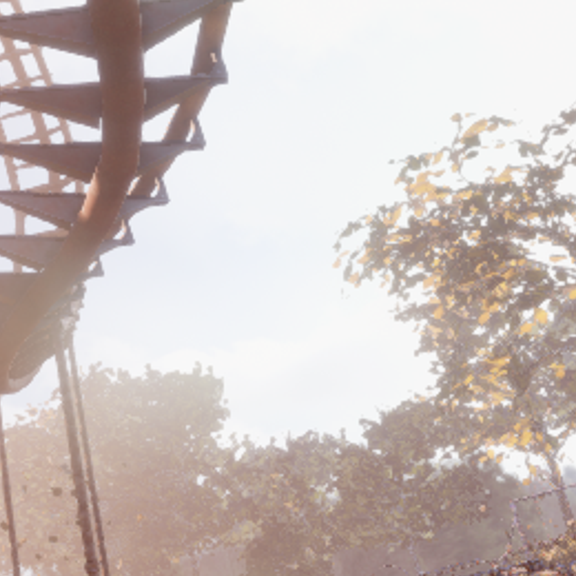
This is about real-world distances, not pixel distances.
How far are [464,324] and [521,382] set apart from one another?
24.0 meters

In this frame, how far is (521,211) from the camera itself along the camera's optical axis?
128 ft

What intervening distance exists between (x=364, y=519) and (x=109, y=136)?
6552cm

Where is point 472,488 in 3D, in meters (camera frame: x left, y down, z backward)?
(-18.12, 20.06, -68.54)

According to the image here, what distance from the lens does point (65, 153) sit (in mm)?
7068

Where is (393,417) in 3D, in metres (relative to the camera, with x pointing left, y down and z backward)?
(-10.74, 13.71, -72.19)

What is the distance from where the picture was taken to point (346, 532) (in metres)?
71.8

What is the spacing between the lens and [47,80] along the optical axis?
74.6 feet

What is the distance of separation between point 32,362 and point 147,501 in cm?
5241

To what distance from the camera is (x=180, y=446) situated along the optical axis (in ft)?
232

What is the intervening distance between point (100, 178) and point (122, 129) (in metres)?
0.87

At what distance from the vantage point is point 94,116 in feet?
20.7

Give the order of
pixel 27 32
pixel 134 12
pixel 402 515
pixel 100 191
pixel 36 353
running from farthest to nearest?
pixel 402 515 → pixel 36 353 → pixel 100 191 → pixel 27 32 → pixel 134 12

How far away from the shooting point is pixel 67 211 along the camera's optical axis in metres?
7.75

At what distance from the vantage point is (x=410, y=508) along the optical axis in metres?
65.9

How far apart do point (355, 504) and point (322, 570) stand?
16.9 metres

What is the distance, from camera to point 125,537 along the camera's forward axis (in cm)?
6451

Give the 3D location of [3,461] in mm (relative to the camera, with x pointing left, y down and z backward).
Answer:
(7241, 4492, -17532)

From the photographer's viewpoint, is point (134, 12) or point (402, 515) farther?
point (402, 515)

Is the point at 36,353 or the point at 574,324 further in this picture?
the point at 574,324

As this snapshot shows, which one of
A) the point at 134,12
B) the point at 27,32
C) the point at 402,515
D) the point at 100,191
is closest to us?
the point at 134,12

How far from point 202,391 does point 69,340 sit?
52.7 meters

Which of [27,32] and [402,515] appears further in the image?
[402,515]
